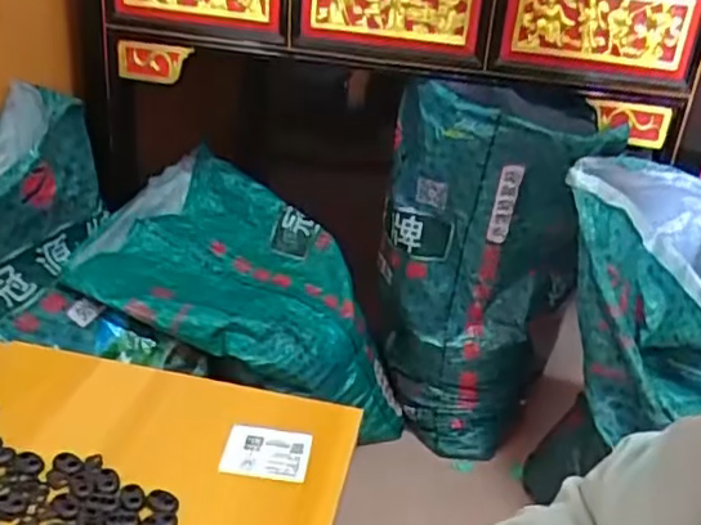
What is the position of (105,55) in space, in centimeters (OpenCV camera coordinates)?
(-38.1, -32.1, 113.7)

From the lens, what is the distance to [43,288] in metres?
1.046

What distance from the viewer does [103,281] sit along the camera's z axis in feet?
3.480

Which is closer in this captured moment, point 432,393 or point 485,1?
point 485,1

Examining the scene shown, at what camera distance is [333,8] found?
1007mm

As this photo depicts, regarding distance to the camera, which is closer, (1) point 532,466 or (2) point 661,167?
(2) point 661,167

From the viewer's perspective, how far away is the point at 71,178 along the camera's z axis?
1082 mm

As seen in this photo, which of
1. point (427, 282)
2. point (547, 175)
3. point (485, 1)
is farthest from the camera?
point (427, 282)

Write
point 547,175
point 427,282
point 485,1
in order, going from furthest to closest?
point 427,282 → point 547,175 → point 485,1

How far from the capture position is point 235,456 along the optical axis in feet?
1.686

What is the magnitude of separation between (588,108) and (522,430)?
1.866ft

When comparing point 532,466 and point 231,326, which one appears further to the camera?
point 532,466

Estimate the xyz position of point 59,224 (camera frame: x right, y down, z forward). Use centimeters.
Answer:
(-42.9, -5.6, 108.0)

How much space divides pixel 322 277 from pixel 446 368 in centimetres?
25.8

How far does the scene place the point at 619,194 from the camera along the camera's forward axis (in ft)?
3.186

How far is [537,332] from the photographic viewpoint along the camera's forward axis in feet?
4.080

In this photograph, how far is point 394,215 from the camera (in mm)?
1145

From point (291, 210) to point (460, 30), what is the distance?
1.451 ft

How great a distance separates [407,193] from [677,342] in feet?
1.421

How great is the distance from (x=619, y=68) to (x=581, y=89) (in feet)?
0.186

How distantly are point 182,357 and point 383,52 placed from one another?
533 mm

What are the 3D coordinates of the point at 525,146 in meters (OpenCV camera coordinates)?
(0.237, -0.158, 0.995)

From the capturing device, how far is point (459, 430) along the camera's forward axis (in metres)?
1.251
